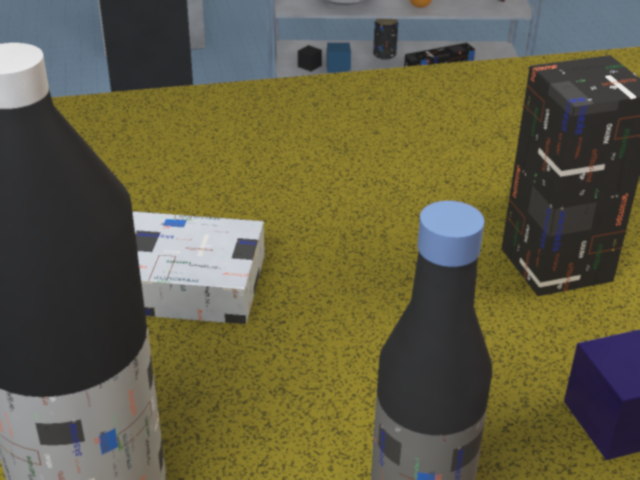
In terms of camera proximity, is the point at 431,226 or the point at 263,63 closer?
the point at 431,226

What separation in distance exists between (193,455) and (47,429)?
17.5cm

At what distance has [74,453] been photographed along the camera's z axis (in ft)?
1.58

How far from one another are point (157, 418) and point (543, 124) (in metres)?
0.36

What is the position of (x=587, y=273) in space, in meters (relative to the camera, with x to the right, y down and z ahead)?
(0.216, 0.027, 0.768)

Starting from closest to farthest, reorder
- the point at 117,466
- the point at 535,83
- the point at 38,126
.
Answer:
1. the point at 38,126
2. the point at 117,466
3. the point at 535,83

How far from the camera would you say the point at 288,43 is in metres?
2.58

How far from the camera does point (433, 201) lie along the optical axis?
34.55 inches

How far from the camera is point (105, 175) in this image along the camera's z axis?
439 mm

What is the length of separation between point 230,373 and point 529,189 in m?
0.27

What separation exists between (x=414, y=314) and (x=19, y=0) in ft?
10.12

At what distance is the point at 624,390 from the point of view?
23.76 inches

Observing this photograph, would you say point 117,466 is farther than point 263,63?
No

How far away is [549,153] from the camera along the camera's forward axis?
2.327 ft

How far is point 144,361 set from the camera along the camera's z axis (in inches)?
19.36

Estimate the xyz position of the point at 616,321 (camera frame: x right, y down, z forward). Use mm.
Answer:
(232, 64, 744)

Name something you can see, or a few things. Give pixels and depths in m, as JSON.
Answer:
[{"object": "box", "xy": [573, 173], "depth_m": 0.701}]

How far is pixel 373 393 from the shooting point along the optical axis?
0.68 meters
